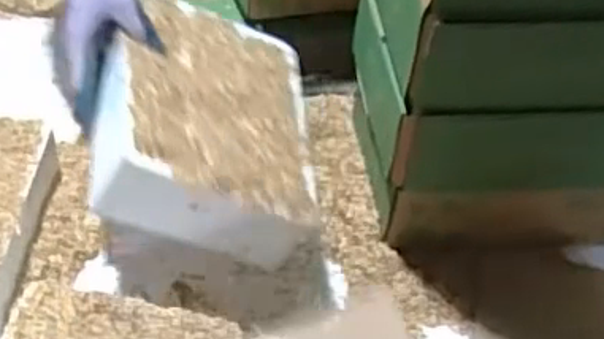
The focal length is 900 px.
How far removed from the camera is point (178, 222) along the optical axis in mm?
734

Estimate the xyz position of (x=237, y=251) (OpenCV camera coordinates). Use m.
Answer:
(-0.056, 0.069, 0.755)

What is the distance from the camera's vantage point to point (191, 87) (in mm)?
782

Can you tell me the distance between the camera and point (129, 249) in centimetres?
84.8

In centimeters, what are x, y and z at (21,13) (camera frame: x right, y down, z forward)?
(-34.7, -19.3, 109.3)

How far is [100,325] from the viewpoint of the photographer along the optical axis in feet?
2.269

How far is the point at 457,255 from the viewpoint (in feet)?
2.840

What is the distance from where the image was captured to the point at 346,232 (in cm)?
86.5

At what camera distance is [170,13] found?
2.747 feet

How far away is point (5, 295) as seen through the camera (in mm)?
745

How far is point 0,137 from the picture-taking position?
33.04 inches

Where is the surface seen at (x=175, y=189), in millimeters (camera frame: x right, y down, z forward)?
(-102, 16, 712)
